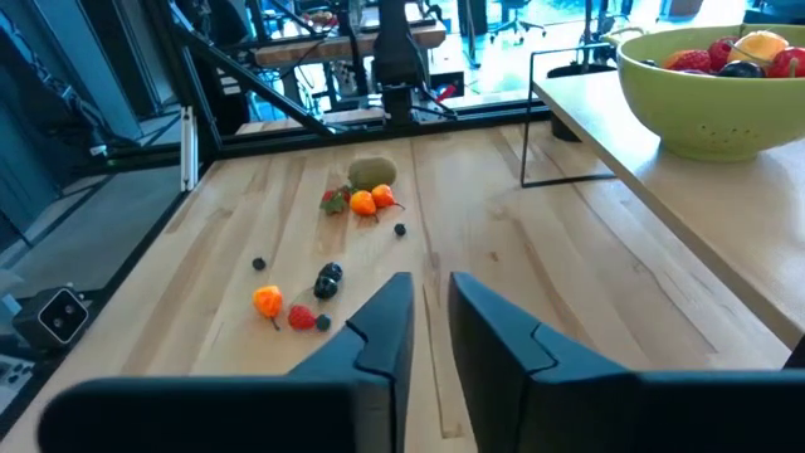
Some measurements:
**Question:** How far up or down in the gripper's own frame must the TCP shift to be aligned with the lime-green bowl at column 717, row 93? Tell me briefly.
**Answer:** It's 2 inches up in the gripper's frame.

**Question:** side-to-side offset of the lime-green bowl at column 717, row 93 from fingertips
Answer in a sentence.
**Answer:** Measured sideways from the fingers, the position of the lime-green bowl at column 717, row 93 is 7 inches right.

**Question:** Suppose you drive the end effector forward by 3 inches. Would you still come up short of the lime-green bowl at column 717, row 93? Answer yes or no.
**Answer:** yes

